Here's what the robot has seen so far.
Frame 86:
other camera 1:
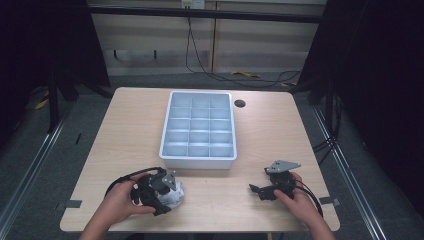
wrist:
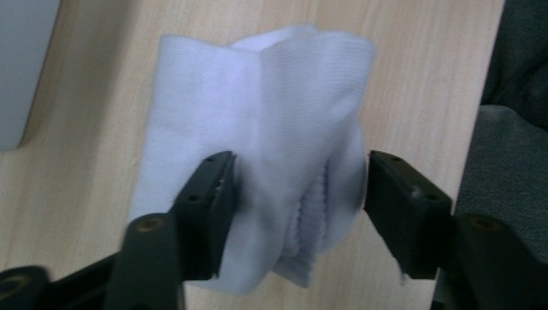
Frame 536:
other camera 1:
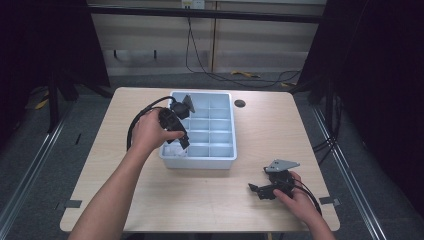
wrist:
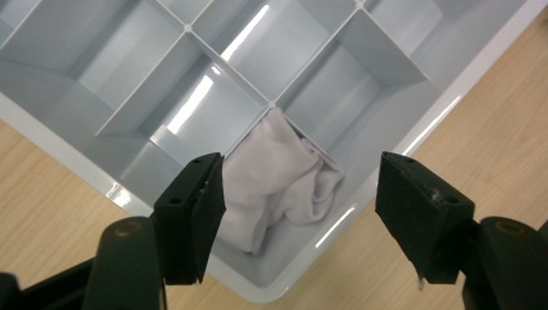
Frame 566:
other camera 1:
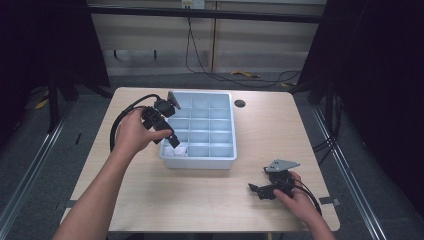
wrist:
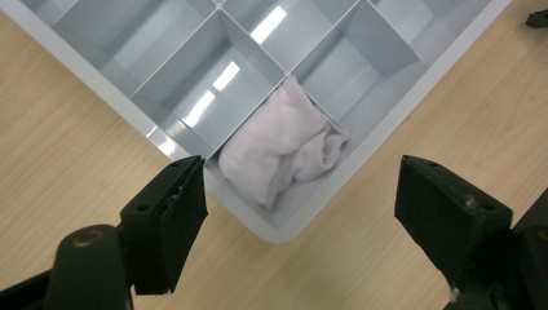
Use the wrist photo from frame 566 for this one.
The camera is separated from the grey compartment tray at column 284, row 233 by 6.2 inches.
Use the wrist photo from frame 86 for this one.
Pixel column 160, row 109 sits 4.1 inches from the camera.
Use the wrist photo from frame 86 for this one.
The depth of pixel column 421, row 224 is 2.6 inches.
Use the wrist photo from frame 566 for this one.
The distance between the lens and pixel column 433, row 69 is 6.4 inches.
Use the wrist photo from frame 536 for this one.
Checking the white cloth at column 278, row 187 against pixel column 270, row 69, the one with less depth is the white cloth at column 278, row 187.
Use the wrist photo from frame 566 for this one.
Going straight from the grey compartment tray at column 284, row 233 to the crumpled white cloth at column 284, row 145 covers 2.2 inches.
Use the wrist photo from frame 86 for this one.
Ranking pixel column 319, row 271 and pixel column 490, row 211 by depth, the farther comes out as pixel column 490, row 211.
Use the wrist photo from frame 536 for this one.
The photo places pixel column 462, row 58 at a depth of 5.7 inches.
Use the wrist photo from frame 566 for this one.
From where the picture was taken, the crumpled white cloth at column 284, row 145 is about 7.1 inches away.
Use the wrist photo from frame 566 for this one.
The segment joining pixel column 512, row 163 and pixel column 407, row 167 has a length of 9.9 inches.
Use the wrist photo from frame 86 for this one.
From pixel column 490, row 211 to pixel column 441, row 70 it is 5.1 inches.
